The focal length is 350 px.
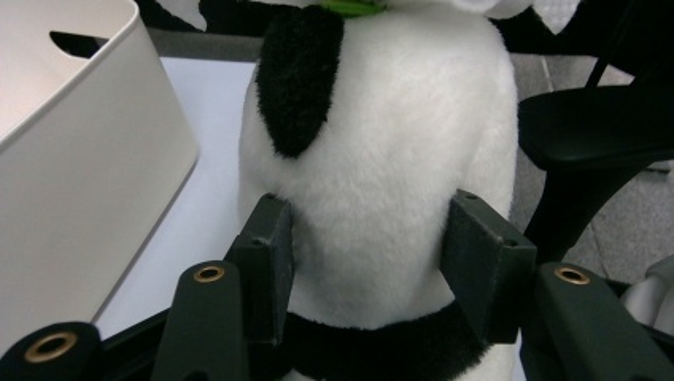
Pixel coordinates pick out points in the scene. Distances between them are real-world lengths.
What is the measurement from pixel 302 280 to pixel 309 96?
0.063 metres

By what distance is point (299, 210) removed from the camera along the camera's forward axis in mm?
101

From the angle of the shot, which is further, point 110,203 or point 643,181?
point 643,181

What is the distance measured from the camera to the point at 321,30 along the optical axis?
0.119 metres

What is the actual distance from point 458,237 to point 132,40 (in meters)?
0.247

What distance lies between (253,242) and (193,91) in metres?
0.390

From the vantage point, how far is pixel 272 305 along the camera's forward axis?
0.075m

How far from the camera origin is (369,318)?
129 millimetres

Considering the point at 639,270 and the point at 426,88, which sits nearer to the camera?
the point at 426,88

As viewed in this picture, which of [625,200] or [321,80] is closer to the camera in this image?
[321,80]

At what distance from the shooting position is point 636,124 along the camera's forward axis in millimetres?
321

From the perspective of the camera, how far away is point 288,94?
0.121 meters

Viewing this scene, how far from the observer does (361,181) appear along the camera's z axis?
116mm

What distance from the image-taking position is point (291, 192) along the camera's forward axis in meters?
0.101

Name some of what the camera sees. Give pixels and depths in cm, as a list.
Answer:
- panda (382, 159): 11.5 cm
- black chair (596, 135): 31.3 cm

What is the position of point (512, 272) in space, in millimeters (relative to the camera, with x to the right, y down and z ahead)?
(38, 18, 75)

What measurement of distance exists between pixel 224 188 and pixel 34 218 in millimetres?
152

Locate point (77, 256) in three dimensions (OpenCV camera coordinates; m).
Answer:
(-0.172, 0.043, 0.226)
